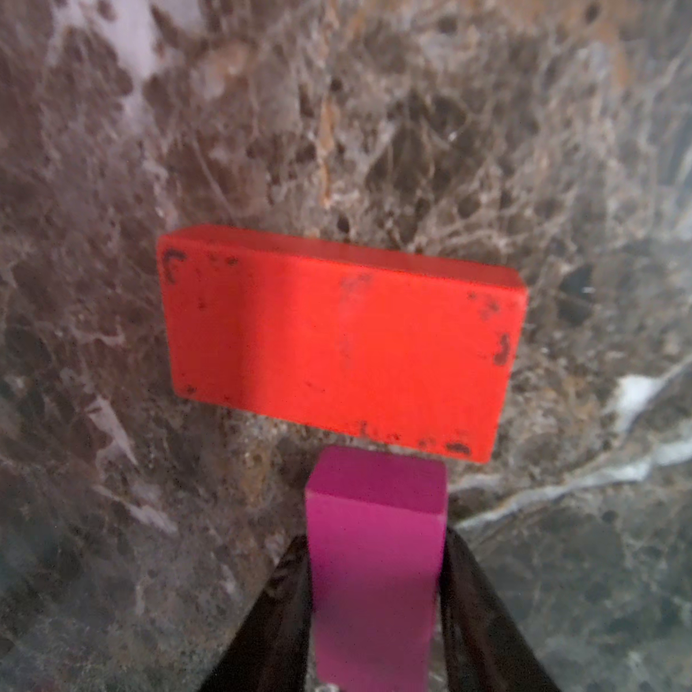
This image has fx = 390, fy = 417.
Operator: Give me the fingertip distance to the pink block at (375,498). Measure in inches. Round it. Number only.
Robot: 1
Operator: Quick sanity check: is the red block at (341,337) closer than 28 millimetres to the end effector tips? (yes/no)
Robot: no
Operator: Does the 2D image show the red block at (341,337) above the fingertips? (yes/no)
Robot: yes
